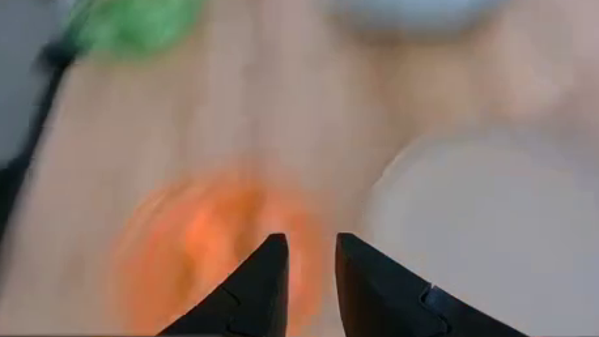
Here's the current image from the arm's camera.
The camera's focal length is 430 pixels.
Q: Say which is nearer to the lens: the point at [300, 324] or the point at [378, 84].
(A) the point at [300, 324]
(B) the point at [378, 84]
A: (A)
Q: The point at [283, 148] — depth?
(A) 351 mm
(B) 171 mm
(C) 722 mm
(D) 83 mm
A: (A)
Q: How distant is the point at [300, 324] from the point at [527, 5]?
(A) 633 mm
(B) 366 mm
A: (B)
Q: Now determine: the point at [527, 5] or the point at [595, 116], which is farther from the camera?
(A) the point at [595, 116]
(B) the point at [527, 5]
A: (B)
